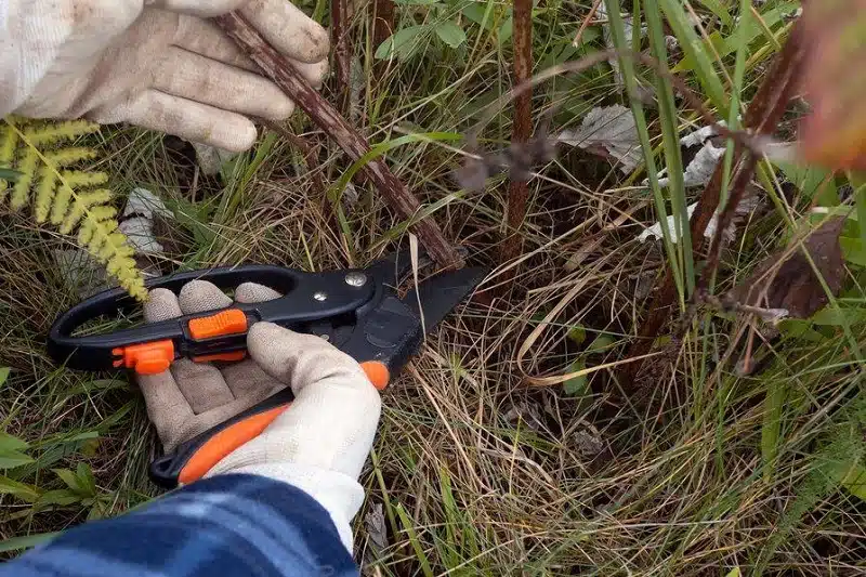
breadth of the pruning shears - 74 millimetres.
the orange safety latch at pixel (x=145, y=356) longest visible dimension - 29 millimetres.
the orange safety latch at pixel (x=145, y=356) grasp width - 15 millimetres.
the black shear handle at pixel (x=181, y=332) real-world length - 162 millimetres.
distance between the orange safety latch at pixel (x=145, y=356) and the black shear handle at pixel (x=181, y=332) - 20 millimetres.
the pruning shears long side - 214 millimetres.
